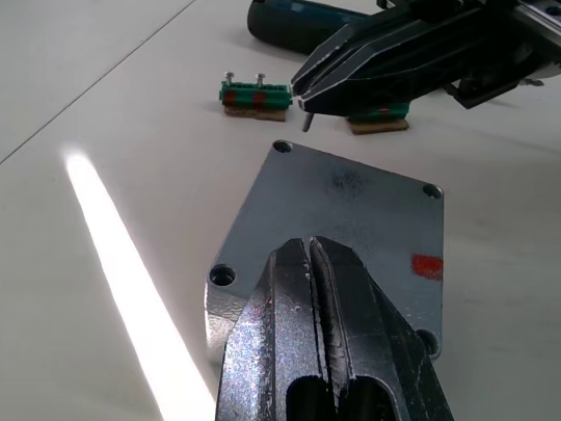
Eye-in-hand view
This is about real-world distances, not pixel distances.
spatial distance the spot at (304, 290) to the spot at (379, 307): 1.3 centimeters
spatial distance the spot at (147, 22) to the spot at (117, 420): 31.6 centimeters
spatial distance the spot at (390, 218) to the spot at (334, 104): 4.7 centimeters
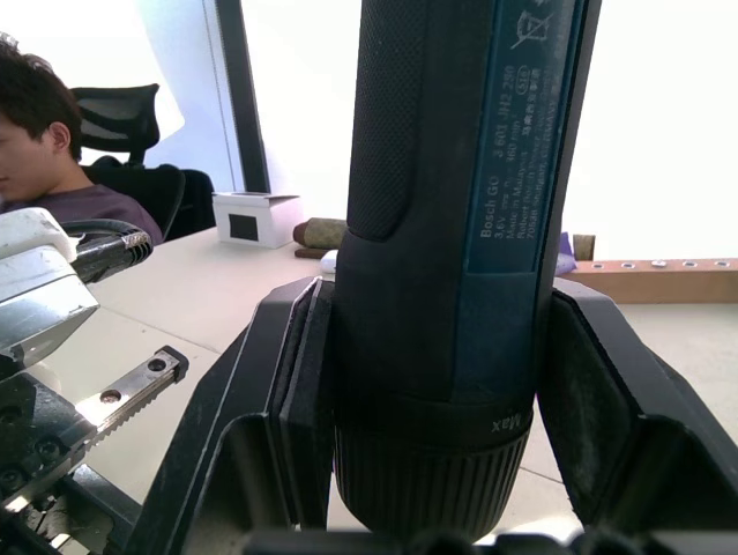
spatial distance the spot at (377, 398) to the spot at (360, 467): 1.6 centimeters
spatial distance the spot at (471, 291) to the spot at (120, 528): 11.0 centimeters
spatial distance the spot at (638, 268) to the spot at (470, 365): 41.9 centimeters
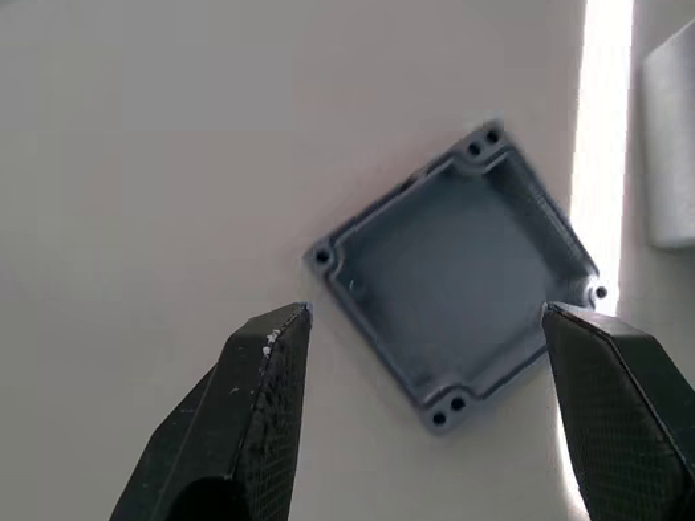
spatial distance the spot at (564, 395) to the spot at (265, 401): 5.4 centimeters
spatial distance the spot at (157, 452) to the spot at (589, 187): 16.6 centimeters
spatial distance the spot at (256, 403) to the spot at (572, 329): 5.4 centimeters
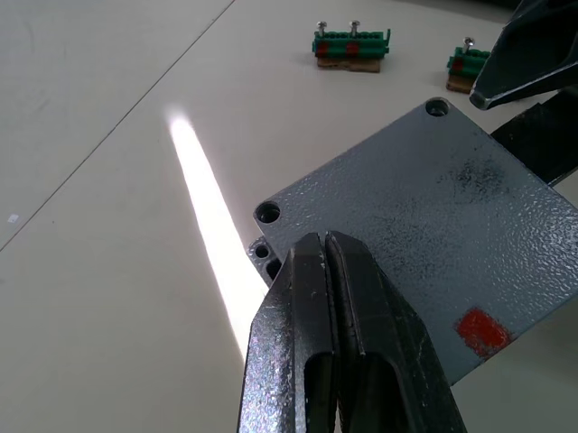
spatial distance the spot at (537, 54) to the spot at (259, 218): 8.6 centimeters
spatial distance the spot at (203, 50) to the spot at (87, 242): 15.1 centimeters
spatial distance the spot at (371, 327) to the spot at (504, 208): 6.9 centimeters
